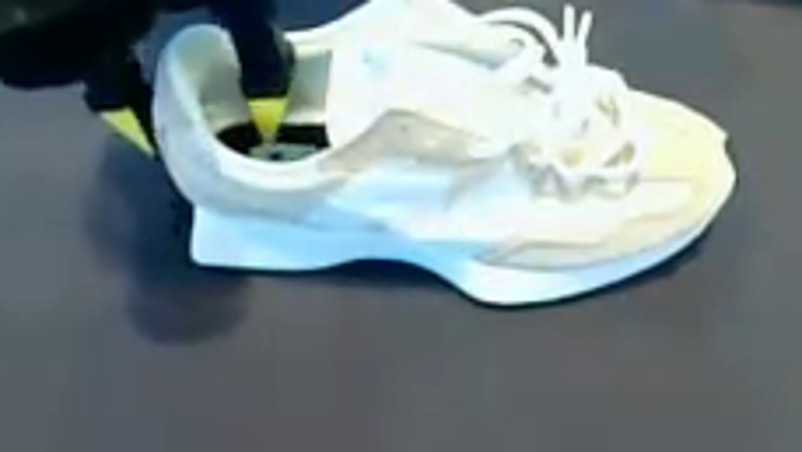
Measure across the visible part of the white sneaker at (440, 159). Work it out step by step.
Physical size ≈ 12.7 cm
Endpoints: (425, 271), (461, 7)
Size in the image = √((461 - 425)² + (271 - 7)²) = 266 px
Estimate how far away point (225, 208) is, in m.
0.334
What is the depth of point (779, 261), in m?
0.385
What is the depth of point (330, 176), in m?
0.303
